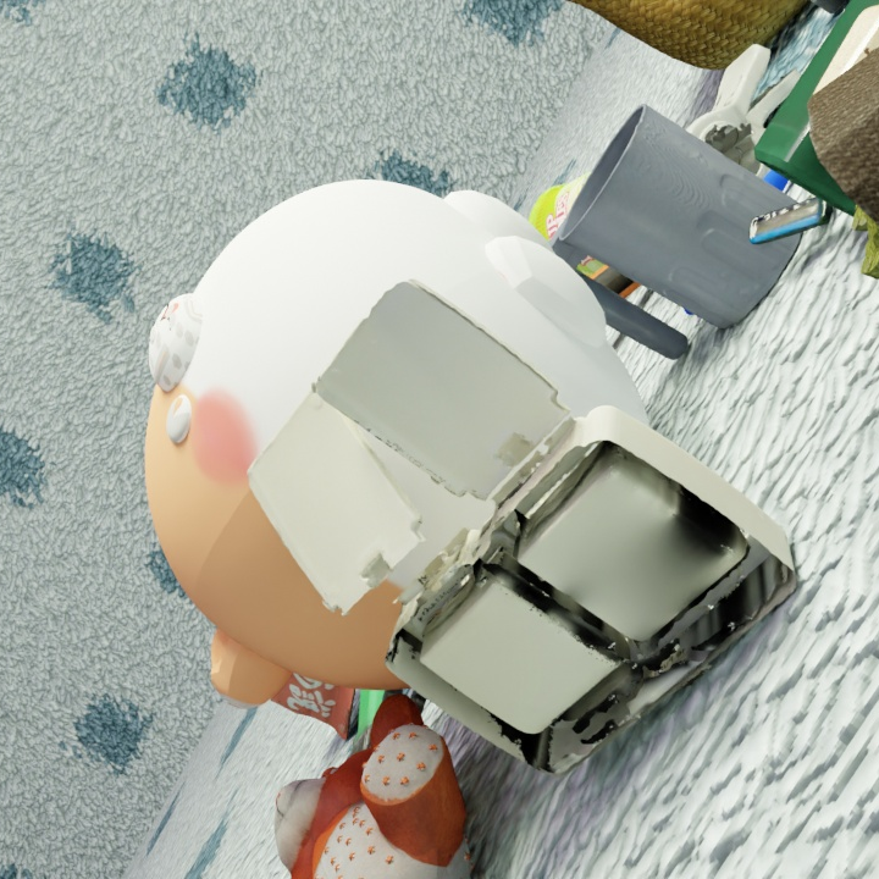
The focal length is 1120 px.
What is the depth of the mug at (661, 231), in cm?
62.4
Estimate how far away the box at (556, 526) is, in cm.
43.3
